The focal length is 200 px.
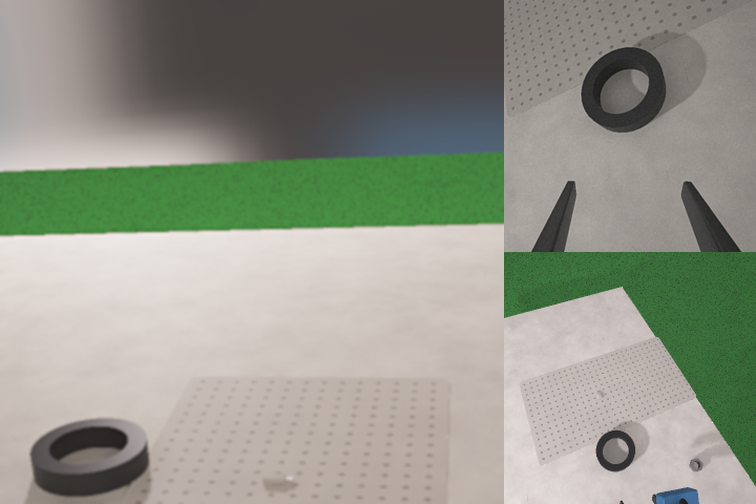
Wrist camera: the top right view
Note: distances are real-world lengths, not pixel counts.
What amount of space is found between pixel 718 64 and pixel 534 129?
0.277 metres

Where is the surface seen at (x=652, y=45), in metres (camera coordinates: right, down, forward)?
(0.030, -0.111, 0.296)

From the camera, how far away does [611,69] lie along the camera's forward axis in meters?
0.290

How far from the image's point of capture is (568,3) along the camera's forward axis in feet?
1.230

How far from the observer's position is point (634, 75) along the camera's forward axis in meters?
0.292

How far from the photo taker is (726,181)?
0.220 metres

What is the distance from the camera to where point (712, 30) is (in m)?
0.278

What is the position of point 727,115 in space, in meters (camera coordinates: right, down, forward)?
(0.110, -0.012, 0.240)

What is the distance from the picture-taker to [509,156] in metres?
0.315

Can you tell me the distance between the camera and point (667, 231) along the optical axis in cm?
22.0

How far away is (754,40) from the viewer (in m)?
0.258

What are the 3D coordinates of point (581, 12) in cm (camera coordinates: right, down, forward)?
(-8.5, -19.3, 35.8)

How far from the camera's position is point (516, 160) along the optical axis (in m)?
0.310
